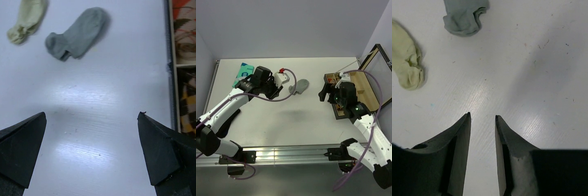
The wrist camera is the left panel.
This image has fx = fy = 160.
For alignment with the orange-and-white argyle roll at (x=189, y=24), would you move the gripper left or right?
right
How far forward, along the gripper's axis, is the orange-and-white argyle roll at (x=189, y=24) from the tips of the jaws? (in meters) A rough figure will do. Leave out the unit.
0.18
